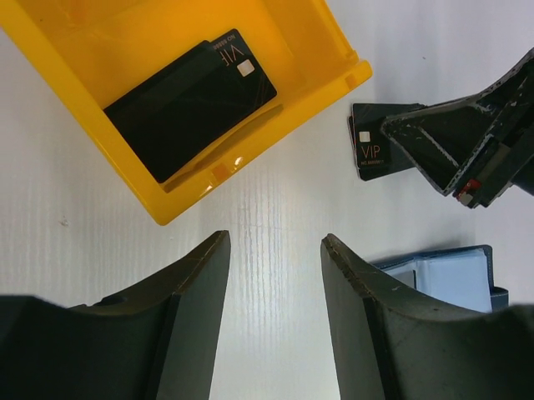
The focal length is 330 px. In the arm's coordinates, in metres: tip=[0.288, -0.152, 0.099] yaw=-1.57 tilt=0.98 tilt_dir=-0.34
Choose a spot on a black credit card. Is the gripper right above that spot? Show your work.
Black credit card: pixel (188, 104)
Spot straight below the gripper: (221, 231)
Offset right in the picture ≈ -0.025 m
Offset up in the picture ≈ 0.083 m
Picture right, in the arm's axes = (cos(yaw), sin(yaw)) = (cos(-1.57), sin(-1.57)) = (0.001, -1.000)
Picture up, in the arm's axes = (-sin(yaw), cos(yaw)) = (1.000, 0.001)
Move = offset right × picture right + offset up × picture up = -0.025 × (0.001, -1.000) + 0.083 × (1.000, 0.001) = (0.083, 0.025) m
Target = tip + move = (0.288, -0.152) + (0.083, 0.025) = (0.371, -0.127) m
Distance to move = √(0.083² + 0.025²) = 0.087 m
Lined up (within 0.02 m)? 0.087 ≥ 0.02, so no
